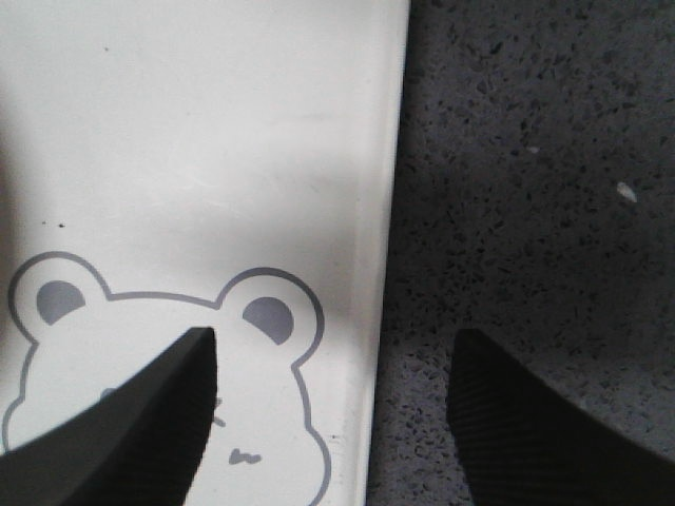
Depth comparison of the surface at (500, 44) and the surface at (630, 455): the farther is the surface at (500, 44).
distance from the surface at (630, 455) to the surface at (495, 260) is roughly 3.8 inches
The surface at (282, 259) sits 6.5 inches from the camera.
The camera is separated from the surface at (305, 416) by 6.8 inches.
The depth of the surface at (83, 75) is 6.4 inches.
The z-distance from the camera to the surface at (19, 341) is 6.9 inches.
The picture puts the surface at (495, 260) at a depth of 6.4 inches.
